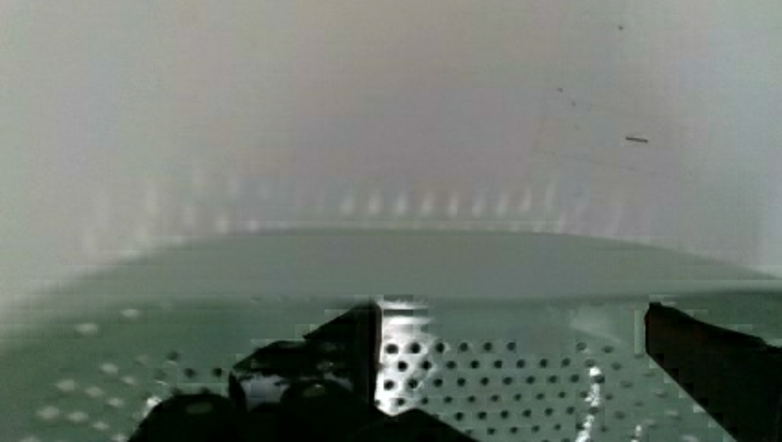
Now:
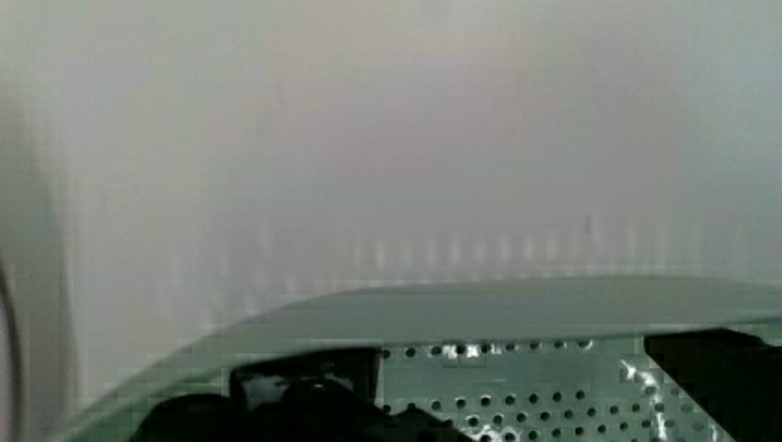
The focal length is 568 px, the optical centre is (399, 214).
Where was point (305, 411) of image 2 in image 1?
on the gripper
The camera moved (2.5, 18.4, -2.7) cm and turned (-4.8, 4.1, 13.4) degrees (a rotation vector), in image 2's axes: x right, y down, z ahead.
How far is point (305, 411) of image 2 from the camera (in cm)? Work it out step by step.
In image 1: it moves with the camera, so can't triangulate
Depth ≈ 9.7 cm
